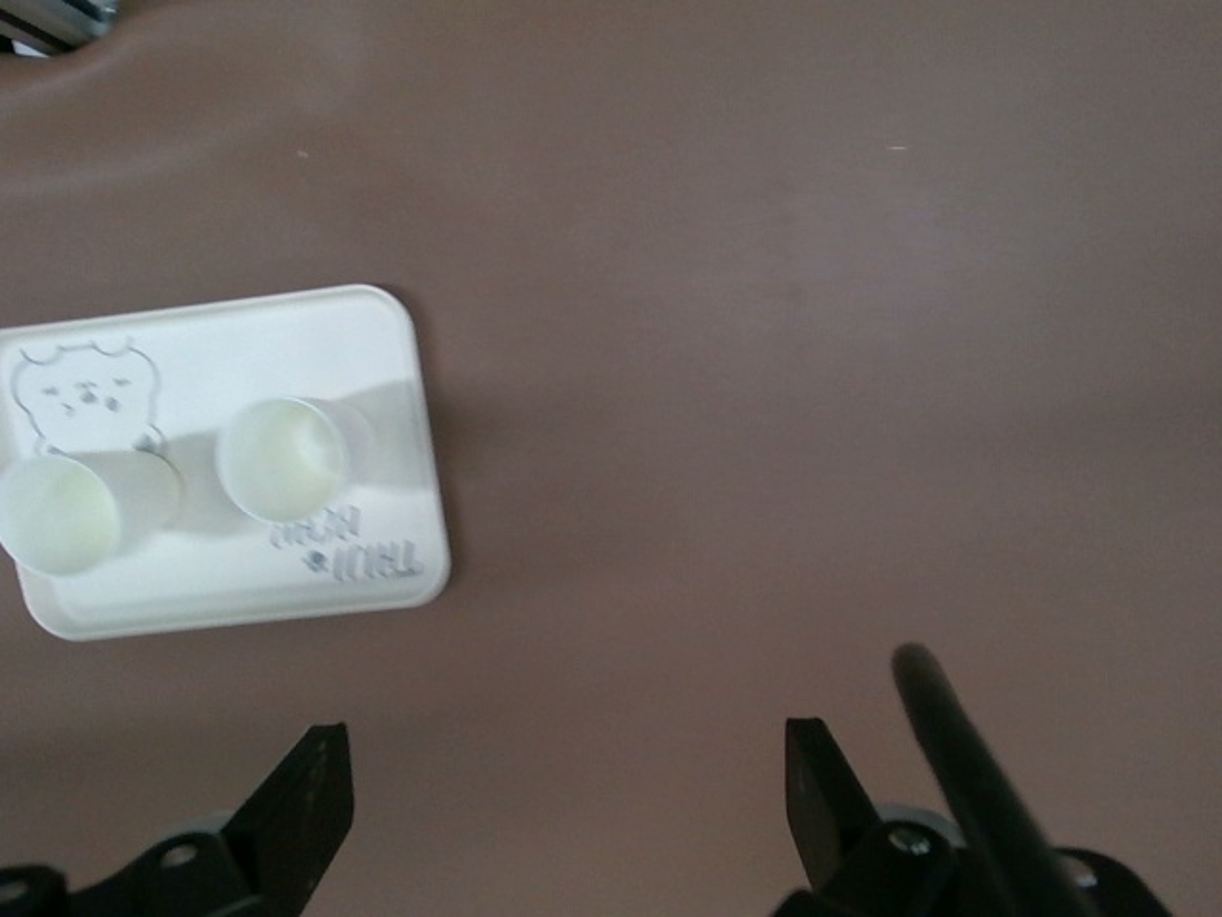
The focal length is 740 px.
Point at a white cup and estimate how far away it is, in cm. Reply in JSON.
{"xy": [73, 511], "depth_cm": 46.1}
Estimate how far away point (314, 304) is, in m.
0.491
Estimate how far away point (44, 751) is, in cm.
55.6
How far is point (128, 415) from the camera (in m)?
0.513
